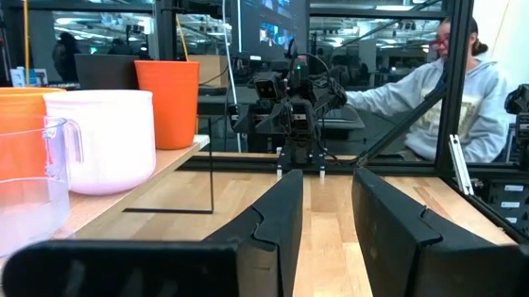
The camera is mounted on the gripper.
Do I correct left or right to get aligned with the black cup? Left.
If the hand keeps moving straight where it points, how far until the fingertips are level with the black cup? About 30.5cm.
